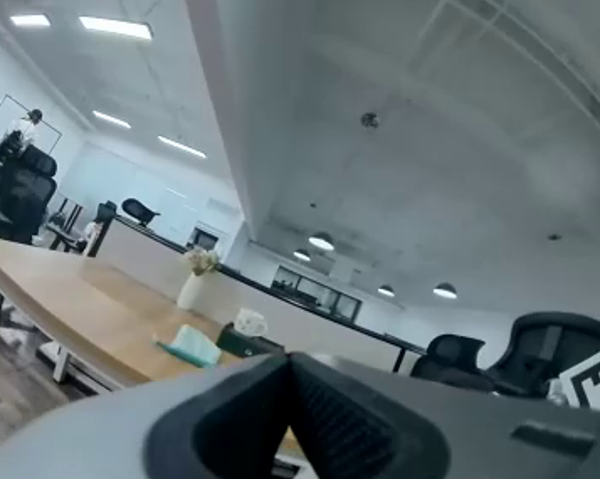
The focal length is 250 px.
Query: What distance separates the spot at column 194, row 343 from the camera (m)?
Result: 0.65
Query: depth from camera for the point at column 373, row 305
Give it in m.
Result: 6.05
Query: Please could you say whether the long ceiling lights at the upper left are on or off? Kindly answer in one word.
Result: On
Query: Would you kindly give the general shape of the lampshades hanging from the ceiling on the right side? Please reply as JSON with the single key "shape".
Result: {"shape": "dome"}
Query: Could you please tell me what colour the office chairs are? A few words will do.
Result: Black
